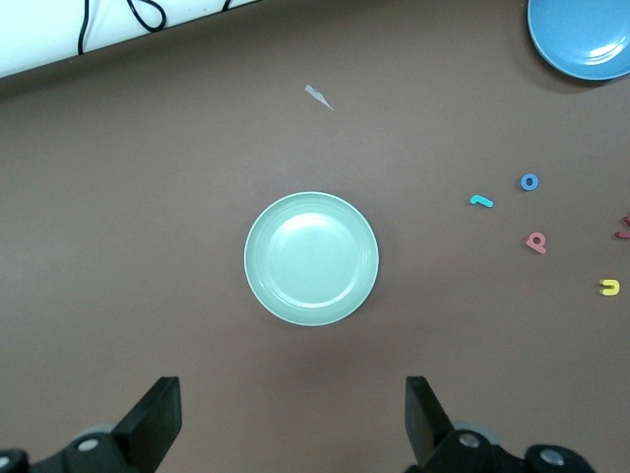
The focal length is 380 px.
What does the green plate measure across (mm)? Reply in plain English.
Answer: I'd say 197 mm.
